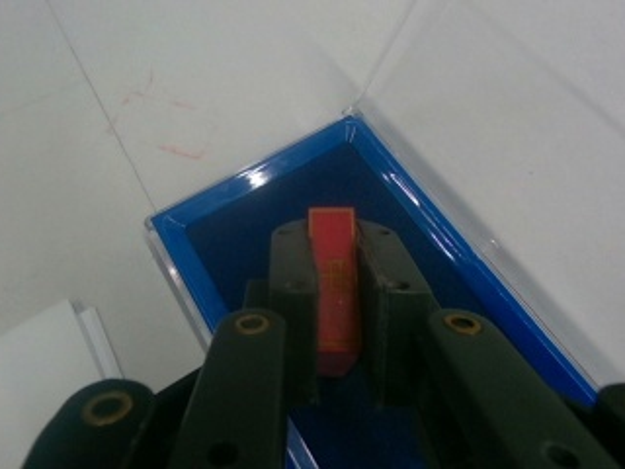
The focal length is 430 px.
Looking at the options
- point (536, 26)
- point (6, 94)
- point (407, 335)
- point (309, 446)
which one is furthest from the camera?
point (536, 26)

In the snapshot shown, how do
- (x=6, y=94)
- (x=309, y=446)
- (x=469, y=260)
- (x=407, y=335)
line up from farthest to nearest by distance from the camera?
(x=6, y=94) > (x=469, y=260) > (x=309, y=446) > (x=407, y=335)

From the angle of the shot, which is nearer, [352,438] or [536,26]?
[352,438]

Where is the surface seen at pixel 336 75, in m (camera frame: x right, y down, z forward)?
(0.010, -0.070, 0.186)

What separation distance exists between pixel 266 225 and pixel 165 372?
57 millimetres

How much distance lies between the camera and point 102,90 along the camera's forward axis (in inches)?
7.03

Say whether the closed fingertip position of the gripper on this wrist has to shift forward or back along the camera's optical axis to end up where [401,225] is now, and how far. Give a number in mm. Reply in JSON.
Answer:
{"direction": "forward", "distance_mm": 27}

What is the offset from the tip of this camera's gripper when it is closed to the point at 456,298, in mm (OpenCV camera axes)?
(40, 13, 18)

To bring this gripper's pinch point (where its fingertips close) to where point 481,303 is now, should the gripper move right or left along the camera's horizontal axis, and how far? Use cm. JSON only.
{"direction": "right", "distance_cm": 4.7}

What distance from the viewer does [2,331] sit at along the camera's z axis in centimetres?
13.6

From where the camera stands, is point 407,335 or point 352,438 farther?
point 352,438

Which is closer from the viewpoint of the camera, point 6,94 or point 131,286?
point 131,286

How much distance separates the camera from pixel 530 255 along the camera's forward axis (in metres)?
0.154

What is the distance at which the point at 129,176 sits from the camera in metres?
0.162

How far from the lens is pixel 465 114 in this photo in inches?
7.04

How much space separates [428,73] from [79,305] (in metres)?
0.168

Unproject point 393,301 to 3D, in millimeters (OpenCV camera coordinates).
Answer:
(14, 12, 76)

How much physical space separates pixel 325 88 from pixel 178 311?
11.0 centimetres

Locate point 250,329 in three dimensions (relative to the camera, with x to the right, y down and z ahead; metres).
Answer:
(-0.010, 0.016, 0.070)

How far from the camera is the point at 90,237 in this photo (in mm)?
151

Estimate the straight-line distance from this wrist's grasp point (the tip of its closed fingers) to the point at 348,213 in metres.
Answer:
0.014

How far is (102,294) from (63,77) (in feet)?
0.345

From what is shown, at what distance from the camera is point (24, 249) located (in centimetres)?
14.8

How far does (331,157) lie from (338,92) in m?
0.047

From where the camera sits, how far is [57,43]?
18.9 centimetres

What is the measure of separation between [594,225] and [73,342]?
0.614ft

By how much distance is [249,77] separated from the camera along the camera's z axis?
18.4 cm
